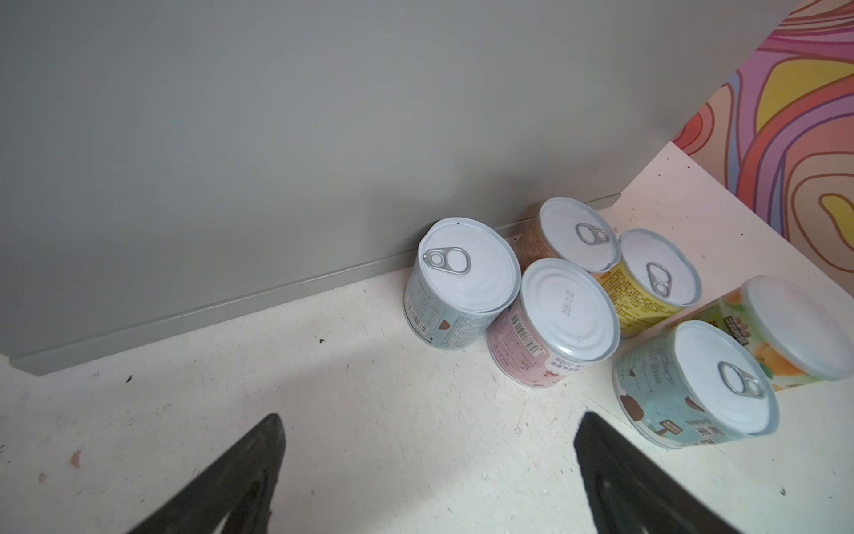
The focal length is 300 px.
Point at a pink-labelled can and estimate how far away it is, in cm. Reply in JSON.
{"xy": [556, 332], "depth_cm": 19.5}
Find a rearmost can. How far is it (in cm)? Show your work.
Pixel: (467, 275)
Opposite edges: (415, 332), (497, 234)
Apparent size = sqrt((497 - 415)**2 + (332 - 234)**2) = 128 px
True size ~ 9.3 cm
Depth = focal length * true size / apparent size = 300 * 9.3 / 128 = 21.8 cm
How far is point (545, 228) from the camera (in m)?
0.246
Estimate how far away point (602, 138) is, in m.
0.253
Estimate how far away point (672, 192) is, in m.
0.456
